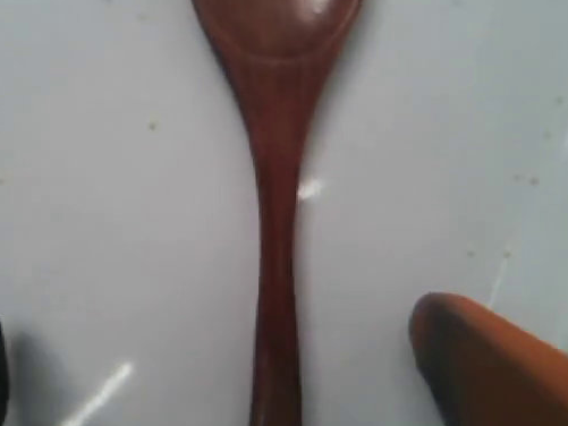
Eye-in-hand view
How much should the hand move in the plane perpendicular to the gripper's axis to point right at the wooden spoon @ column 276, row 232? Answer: 13 millimetres right and 23 millimetres up to line up with the wooden spoon @ column 276, row 232.
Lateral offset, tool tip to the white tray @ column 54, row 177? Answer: 39 millimetres left, roughly.
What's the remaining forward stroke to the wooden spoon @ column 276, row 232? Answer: 14 millimetres ahead.
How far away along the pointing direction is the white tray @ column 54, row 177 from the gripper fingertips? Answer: Something like 28 millimetres.
